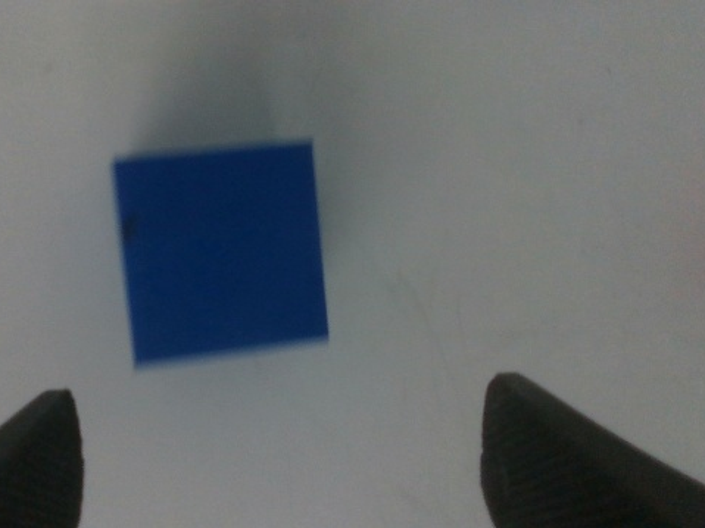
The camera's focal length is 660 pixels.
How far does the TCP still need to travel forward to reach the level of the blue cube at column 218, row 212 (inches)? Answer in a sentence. Along the gripper's pointing direction, the blue cube at column 218, row 212 lies ahead of the fingertips by 2.2 inches.
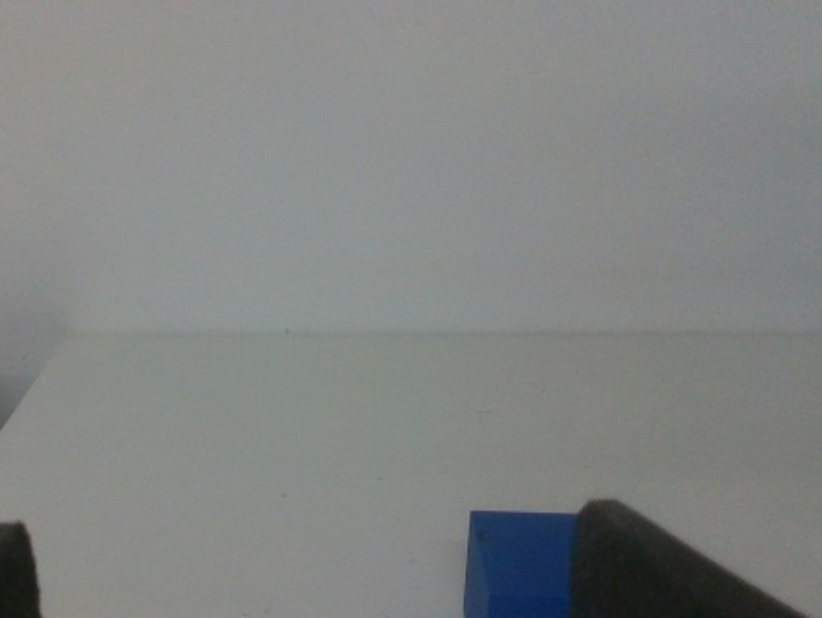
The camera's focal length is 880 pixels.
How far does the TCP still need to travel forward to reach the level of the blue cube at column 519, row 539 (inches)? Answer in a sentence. Along the gripper's pointing direction, the blue cube at column 519, row 539 lies ahead of the fingertips by 7.2 inches.
